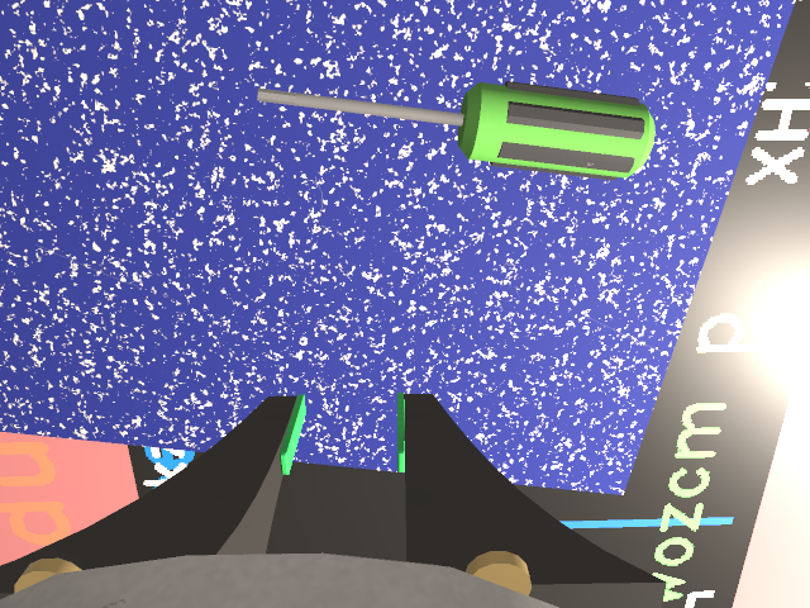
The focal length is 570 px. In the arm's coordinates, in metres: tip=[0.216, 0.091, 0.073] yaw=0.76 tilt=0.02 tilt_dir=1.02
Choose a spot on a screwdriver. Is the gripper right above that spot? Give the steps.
Screwdriver: pixel (527, 127)
Spot straight below the gripper: (365, 274)
Offset right in the picture ≈ 0.045 m
Offset up in the picture ≈ 0.046 m
Picture right, in the arm's axes = (cos(yaw), sin(yaw)) = (cos(0.76), sin(0.76)) = (0.725, 0.689)
Picture up, in the arm's axes = (-sin(yaw), cos(yaw)) = (-0.689, 0.725)
Move = offset right · picture right + offset up · picture up = 0.045 · (0.725, 0.689) + 0.046 · (-0.689, 0.725) = (0.001, 0.064) m
Target = tip + move = (0.216, 0.091) + (0.001, 0.064) = (0.217, 0.155) m
Distance to move = √(0.001² + 0.064²) = 0.064 m
Lined up (within 0.02 m)? 0.064 ≥ 0.02, so no
